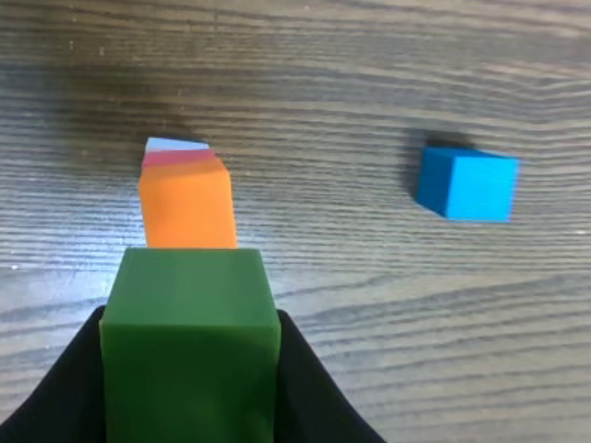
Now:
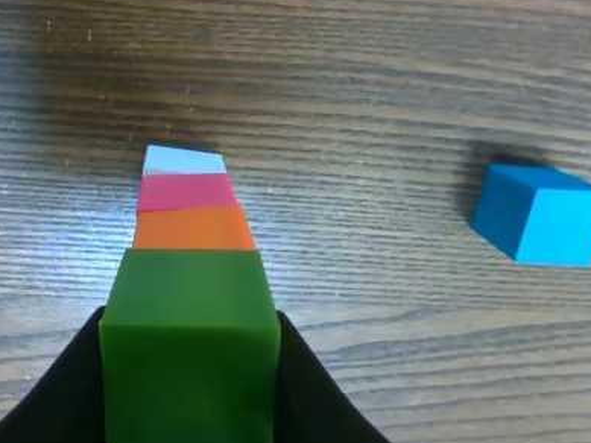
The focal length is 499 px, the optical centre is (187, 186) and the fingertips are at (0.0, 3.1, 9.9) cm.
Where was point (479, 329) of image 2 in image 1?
[433, 293]
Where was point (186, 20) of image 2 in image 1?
[176, 38]
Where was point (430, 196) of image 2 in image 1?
[379, 175]
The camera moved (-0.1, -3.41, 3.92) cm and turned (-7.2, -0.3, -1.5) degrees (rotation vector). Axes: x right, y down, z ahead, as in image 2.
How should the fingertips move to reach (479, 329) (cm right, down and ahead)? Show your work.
In image 1: (433, 293)
Lens distortion: small
Corrected for the turn = (433, 293) rotated by (7.2, 0.3, 1.5) degrees = (429, 235)
Parallax in y = 235 - 329 = -94 px
Pixels from centre = 235 - 186 = 49 px
Depth = (focal length * move down - pixels from centre * move ahead) / parallax = (499 * (-3.41) - 49 * 3.92) / (-94) = (-1701.59 - 192.08) / (-94) = -1893.67 / (-94) = 20.1 cm
Right of the camera ~ 11.9 cm
Down from the camera ~ 5.9 cm
From the fingertips = (right, down, depth) - fingertips = (11.9, 5.9, 20.1) - (0.0, 3.1, 9.9) = (11.9, 2.8, 10.2) cm
Would the fingertips close on that exact spot? no
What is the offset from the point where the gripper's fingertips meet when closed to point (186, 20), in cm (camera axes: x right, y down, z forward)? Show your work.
In image 1: (176, 38)
Lens distortion: small
Corrected for the turn = (176, 38) rotated by (7.2, 0.3, 1.5) degrees = (183, -33)
Parallax in y = -33 - 20 = -53 px
Pixels from centre = -33 - 186 = -219 px
Depth = (focal length * move down - pixels from centre * move ahead) / parallax = (499 * (-3.41) - (-219) * 3.92) / (-53) = (-1701.59 - (-858.48)) / (-53) = -843.11 / (-53) = 15.9 cm
Right of the camera = (x - centre x) * depth / focal length = (186 - 187) * 15.9 / 499 = 0.0 cm
Down from the camera = (y - centre y) * depth / focal length = (20 - 186) * 15.9 / 499 = -5.3 cm
From the fingertips = (right, down, depth) - fingertips = (0.0, -5.3, 15.9) - (0.0, 3.1, 9.9) = (0.0, -8.4, 6.0) cm
Would the fingertips close on that exact spot? no
